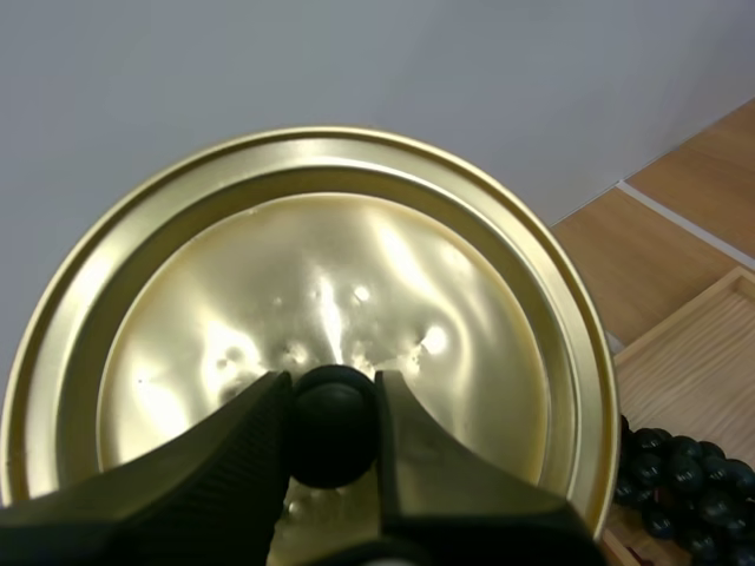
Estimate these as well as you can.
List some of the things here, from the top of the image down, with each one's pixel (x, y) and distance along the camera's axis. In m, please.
1. wooden tray: [693, 374], 0.374 m
2. black grape bunch: [685, 491], 0.280 m

